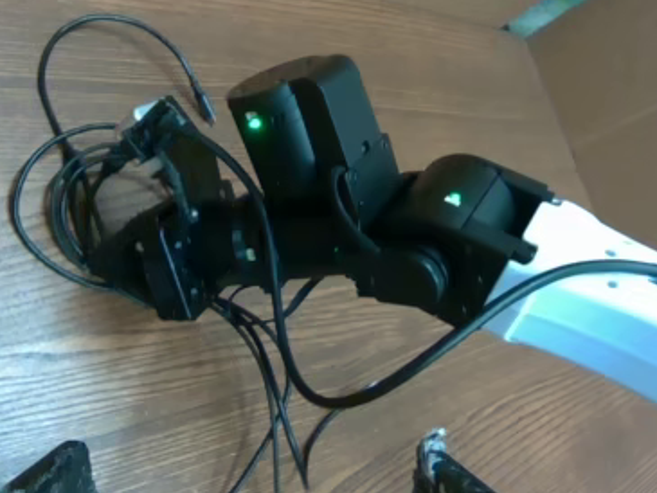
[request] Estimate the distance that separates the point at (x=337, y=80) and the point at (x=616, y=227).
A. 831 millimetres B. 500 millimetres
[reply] A.
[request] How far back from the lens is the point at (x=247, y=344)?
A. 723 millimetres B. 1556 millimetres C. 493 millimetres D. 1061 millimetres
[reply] C.
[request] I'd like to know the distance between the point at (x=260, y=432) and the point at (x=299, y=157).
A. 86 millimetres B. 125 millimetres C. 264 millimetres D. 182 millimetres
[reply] C.
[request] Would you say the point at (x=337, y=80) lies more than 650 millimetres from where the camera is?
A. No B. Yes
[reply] A.
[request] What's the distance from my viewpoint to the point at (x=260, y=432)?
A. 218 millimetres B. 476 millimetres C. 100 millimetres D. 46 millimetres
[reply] B.
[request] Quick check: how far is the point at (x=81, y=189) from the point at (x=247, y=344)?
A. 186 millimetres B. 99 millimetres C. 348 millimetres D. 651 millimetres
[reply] A.
